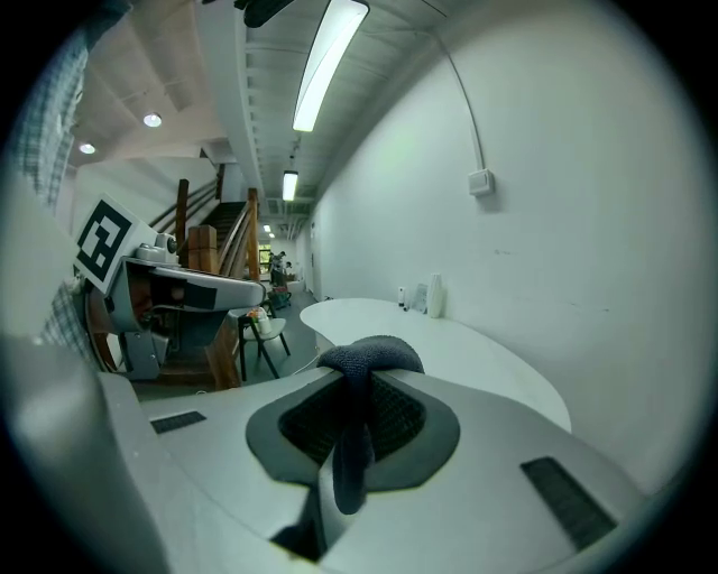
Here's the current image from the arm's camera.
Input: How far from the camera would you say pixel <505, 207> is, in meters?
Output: 0.455 meters.
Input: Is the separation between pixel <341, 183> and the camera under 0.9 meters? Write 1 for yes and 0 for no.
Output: 0
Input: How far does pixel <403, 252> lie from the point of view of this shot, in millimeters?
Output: 1020 millimeters.
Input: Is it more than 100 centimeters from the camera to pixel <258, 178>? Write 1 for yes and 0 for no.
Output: 1
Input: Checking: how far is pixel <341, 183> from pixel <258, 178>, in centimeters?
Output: 150.7 centimeters.
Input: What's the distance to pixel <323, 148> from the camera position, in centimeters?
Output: 199.9 centimeters.
